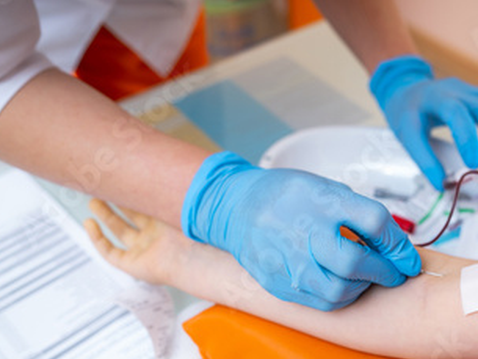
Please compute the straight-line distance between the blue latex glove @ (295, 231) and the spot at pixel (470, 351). about 15.7 cm
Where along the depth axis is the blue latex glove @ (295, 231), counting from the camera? about 68.9 cm
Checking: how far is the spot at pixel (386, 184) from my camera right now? about 90.1 cm
